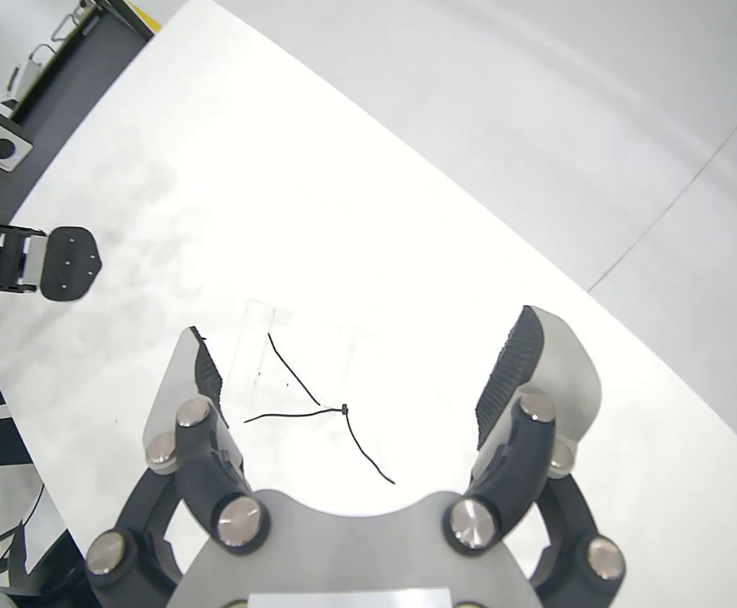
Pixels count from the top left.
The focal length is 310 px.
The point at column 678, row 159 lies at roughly 73.3 centimetres from the camera.
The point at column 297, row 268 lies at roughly 31.3 centimetres from the camera.
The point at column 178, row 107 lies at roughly 36.2 centimetres from the camera.
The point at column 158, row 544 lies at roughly 7.1 centimetres from the camera.
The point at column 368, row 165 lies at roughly 30.4 centimetres from the camera.
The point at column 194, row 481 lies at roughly 6.7 centimetres from the camera.
